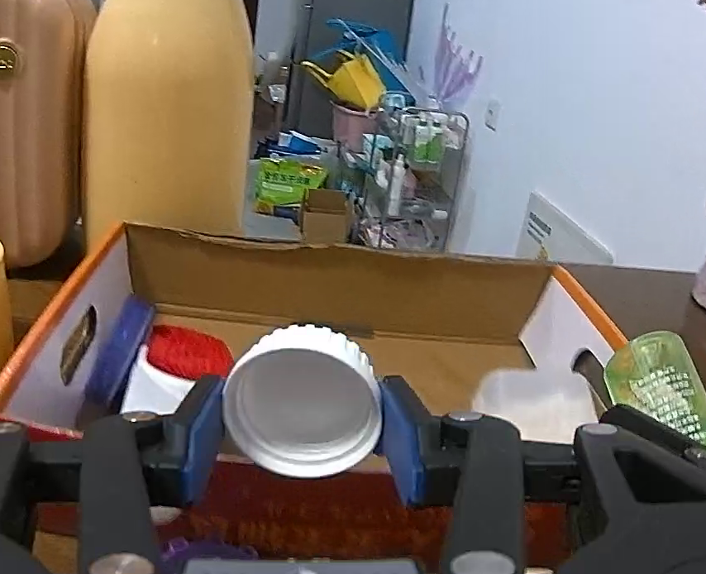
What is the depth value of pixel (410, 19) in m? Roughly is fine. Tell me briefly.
Pixel (410, 19) sits 2.9 m from the camera.
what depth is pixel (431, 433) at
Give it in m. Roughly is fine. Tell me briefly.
The depth of pixel (431, 433) is 0.1 m.
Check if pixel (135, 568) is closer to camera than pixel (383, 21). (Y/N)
Y
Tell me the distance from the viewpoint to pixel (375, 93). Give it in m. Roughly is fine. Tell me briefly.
The camera sees pixel (375, 93) at a depth of 2.5 m.
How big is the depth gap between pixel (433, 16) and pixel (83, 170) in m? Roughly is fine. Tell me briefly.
The range offset of pixel (433, 16) beyond pixel (83, 170) is 2.0 m.
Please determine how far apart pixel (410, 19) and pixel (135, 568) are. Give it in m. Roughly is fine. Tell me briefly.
Straight-line distance, pixel (410, 19) to pixel (135, 568): 3.1 m.
